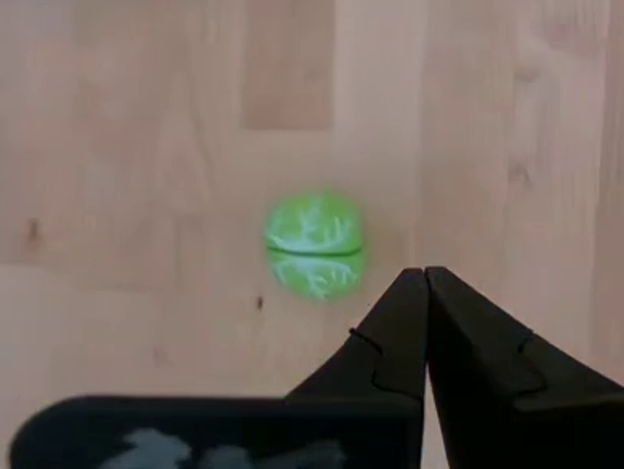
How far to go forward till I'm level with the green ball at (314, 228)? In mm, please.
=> 124 millimeters
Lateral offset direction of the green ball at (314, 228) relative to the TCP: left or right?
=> left
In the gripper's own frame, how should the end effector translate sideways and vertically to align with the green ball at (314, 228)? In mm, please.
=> left: 38 millimeters / down: 41 millimeters
